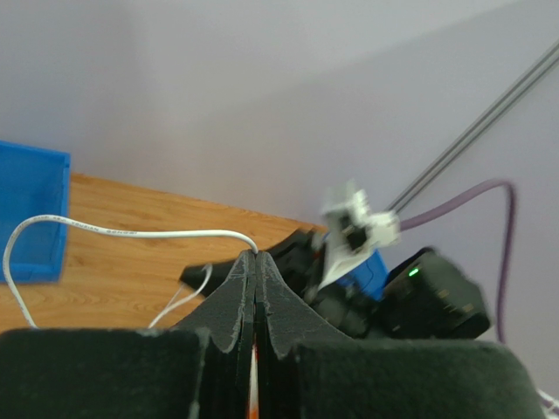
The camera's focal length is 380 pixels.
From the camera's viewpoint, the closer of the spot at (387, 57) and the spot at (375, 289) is the spot at (387, 57).
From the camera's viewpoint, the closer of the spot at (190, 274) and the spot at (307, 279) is the spot at (307, 279).
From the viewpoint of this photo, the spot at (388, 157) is 105 centimeters away.
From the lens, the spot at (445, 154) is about 109 centimeters away.
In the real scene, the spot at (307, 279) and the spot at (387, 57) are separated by 68 centimeters, point to point.
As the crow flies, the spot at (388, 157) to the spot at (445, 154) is 18 centimeters.
